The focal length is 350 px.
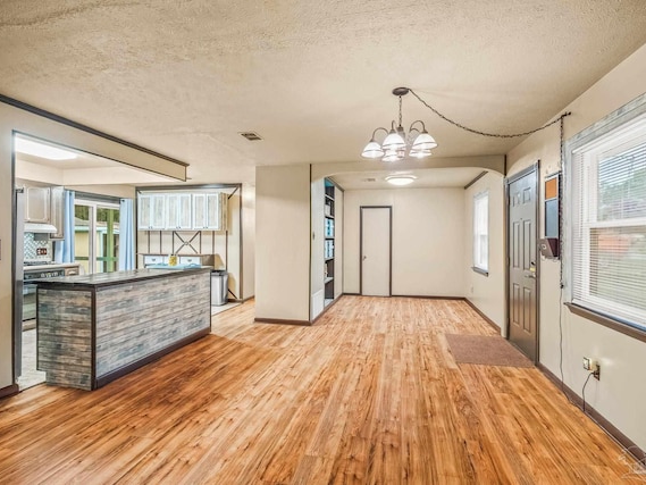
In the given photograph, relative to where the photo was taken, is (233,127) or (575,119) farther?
(233,127)

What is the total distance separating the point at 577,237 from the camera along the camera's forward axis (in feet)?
9.43

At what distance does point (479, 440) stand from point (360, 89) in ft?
8.61

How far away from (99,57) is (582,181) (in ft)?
12.0

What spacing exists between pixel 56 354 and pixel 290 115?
304 cm

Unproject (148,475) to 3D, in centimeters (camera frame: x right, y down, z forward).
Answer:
(-98, 130, 193)

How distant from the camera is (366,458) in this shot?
2.12 metres

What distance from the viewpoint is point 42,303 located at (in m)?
3.11

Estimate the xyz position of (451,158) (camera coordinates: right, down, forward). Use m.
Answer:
(1.80, -1.18, 4.91)

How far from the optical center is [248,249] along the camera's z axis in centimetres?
758

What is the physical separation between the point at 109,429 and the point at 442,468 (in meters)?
2.20

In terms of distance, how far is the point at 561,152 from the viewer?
3104mm

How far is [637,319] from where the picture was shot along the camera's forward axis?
7.20 ft

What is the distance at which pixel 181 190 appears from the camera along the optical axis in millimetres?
7479

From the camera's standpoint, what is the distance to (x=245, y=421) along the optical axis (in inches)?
99.6

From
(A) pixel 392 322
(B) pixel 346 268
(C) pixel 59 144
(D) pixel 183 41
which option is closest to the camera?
(D) pixel 183 41

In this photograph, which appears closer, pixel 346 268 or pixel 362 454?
pixel 362 454

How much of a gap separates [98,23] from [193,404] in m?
2.66

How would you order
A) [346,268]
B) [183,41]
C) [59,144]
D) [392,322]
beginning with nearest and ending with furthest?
[183,41] → [59,144] → [392,322] → [346,268]

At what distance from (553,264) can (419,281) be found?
183 inches

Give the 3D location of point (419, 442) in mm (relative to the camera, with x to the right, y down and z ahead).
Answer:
(631, 1310, 2289)

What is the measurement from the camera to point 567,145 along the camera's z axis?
2996 millimetres

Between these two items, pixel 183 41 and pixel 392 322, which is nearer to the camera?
pixel 183 41
